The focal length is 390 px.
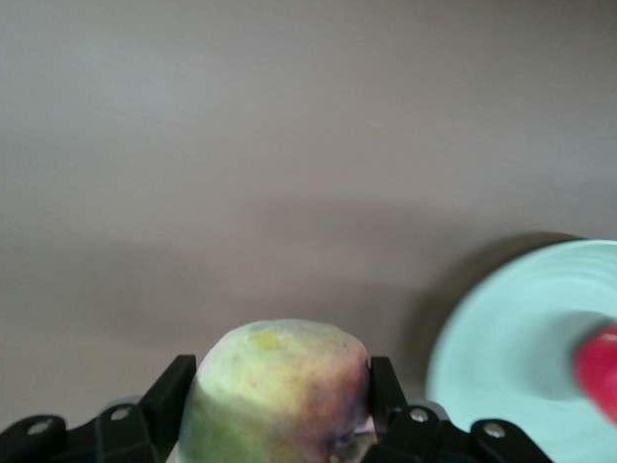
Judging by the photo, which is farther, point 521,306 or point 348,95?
point 521,306

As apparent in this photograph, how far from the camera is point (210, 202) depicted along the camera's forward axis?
28.9 centimetres

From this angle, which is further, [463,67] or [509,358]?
[509,358]

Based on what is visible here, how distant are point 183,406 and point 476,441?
0.315ft

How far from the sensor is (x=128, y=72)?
10.65 inches

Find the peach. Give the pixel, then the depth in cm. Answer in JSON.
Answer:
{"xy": [276, 394], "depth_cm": 12.1}

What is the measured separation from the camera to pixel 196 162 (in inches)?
11.17

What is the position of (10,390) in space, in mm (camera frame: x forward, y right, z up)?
(315, -244, -131)

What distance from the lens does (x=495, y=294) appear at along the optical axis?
295 millimetres

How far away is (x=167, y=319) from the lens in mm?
307

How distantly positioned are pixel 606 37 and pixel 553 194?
0.379ft

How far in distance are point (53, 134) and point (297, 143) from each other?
17.7 centimetres

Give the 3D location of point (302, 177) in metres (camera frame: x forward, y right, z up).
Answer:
(0.287, -0.005, 0.040)

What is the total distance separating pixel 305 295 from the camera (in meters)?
0.30

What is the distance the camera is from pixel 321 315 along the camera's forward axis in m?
0.31

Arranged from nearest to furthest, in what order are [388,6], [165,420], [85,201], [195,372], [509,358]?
[165,420] < [195,372] < [388,6] < [85,201] < [509,358]

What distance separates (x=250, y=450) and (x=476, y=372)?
25.4 centimetres

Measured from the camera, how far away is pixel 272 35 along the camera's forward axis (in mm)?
268
